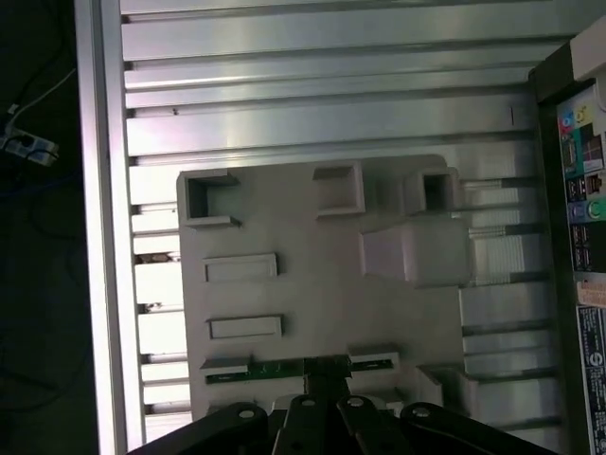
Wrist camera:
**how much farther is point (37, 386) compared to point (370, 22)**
78.7 centimetres

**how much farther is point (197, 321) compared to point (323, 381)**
14.8 centimetres

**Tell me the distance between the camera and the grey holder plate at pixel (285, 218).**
29.7 centimetres

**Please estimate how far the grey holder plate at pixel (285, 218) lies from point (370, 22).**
18.1 centimetres

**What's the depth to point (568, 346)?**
28.9 centimetres

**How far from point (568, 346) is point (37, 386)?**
133.2 centimetres

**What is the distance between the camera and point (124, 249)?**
30.1 centimetres

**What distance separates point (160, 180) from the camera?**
30.4 centimetres

